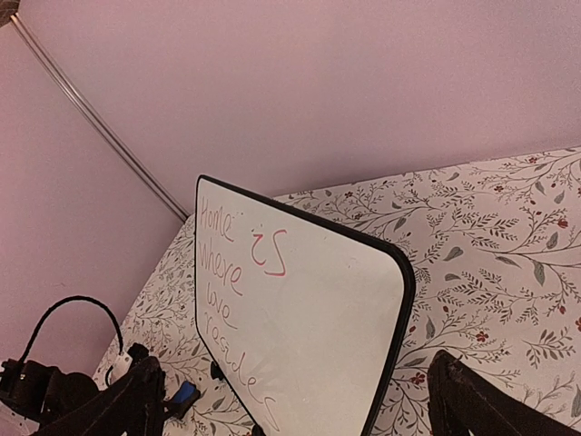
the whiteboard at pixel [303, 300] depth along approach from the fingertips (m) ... 0.13
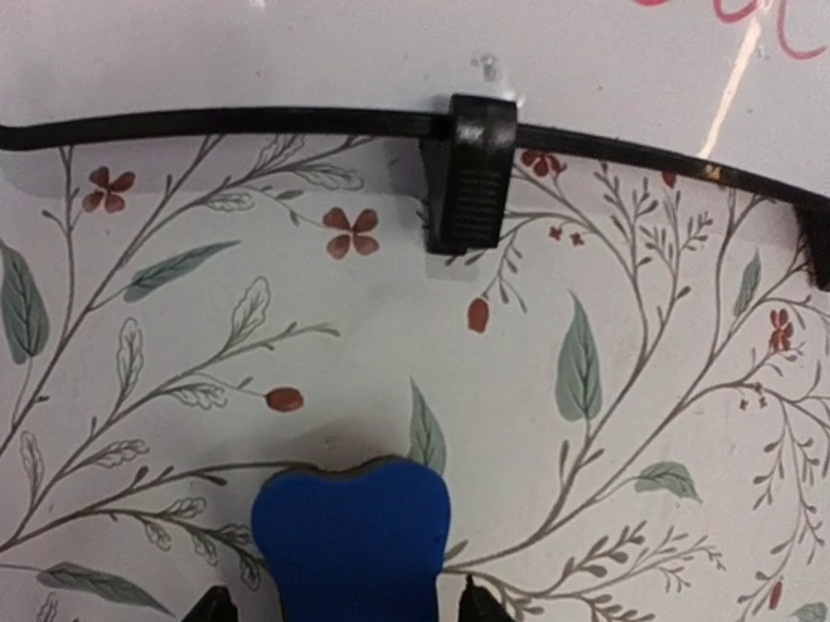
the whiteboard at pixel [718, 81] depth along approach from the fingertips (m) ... 0.04
